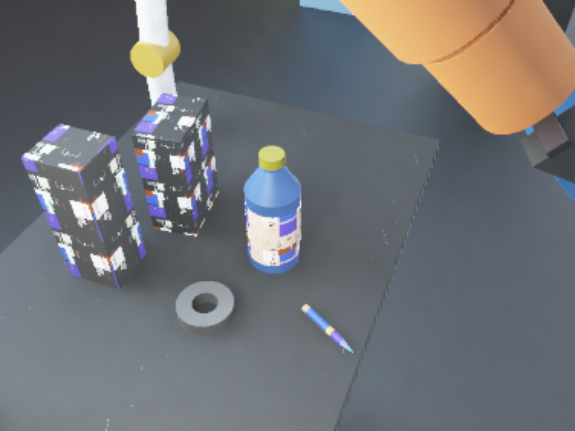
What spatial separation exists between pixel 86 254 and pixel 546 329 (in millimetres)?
1253

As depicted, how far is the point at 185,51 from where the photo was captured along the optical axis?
8.536ft

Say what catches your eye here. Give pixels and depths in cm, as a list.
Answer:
- bottle (272, 213): 66.4 cm
- box (87, 204): 61.9 cm

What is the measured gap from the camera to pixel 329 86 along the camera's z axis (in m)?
2.386

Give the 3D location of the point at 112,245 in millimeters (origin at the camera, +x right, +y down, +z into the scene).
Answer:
(-211, 36, 677)

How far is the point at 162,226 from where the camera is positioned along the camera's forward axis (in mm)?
792

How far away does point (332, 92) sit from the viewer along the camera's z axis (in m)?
2.351

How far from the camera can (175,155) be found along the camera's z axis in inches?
27.43

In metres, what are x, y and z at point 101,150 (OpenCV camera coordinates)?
(-0.201, -0.069, 0.616)

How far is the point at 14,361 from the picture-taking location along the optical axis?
63.9 cm

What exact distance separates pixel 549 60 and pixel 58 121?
2191 millimetres

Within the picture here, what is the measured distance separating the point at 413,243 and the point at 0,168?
1423 millimetres

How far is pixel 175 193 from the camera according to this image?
29.18 inches

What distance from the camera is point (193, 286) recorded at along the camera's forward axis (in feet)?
2.285
